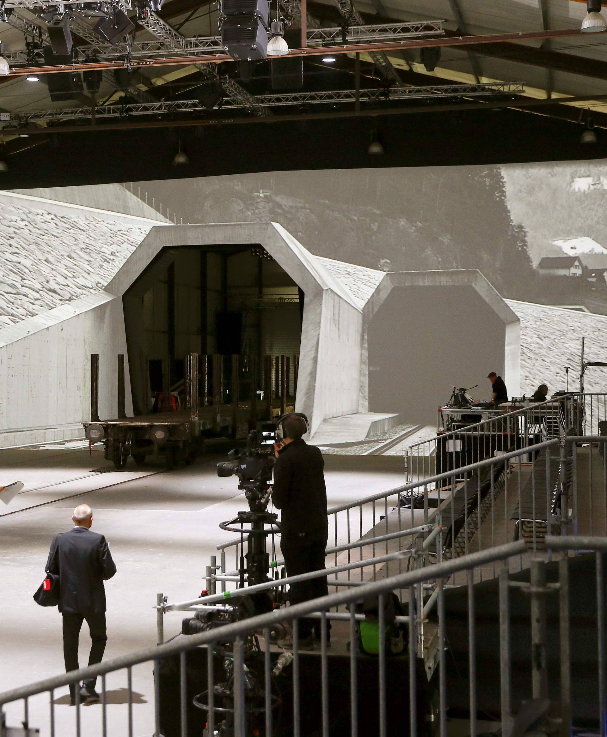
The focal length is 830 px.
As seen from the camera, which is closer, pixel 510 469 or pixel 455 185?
pixel 510 469

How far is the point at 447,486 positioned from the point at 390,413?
11132 millimetres

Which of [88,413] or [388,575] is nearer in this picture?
[388,575]

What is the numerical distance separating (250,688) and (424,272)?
19489 mm

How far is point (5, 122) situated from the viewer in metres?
22.8

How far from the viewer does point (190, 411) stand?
2164 centimetres

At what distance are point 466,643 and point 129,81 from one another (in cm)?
1639

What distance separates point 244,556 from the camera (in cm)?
789

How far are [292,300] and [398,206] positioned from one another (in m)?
13.9

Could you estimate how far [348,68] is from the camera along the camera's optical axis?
23.2 meters

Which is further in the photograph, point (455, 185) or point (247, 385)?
point (247, 385)

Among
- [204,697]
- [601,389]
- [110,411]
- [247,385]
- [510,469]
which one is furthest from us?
[247,385]

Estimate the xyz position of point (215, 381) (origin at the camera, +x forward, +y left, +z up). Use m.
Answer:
(23.16, 2.46, -0.35)

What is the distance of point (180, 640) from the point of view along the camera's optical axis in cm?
306

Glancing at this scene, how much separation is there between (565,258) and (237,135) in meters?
9.92

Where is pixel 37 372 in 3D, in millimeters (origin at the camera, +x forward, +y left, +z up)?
(23625, 7577, -117)

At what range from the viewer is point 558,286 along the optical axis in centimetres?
2216

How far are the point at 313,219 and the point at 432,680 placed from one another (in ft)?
63.1

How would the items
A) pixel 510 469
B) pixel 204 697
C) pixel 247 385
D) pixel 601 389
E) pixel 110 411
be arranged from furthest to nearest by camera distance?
pixel 247 385 > pixel 110 411 > pixel 601 389 > pixel 510 469 > pixel 204 697

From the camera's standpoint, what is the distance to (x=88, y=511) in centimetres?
608

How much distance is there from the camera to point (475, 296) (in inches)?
896

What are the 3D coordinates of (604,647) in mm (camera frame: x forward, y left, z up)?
(2861, -1039, -963)

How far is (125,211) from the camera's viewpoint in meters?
25.8
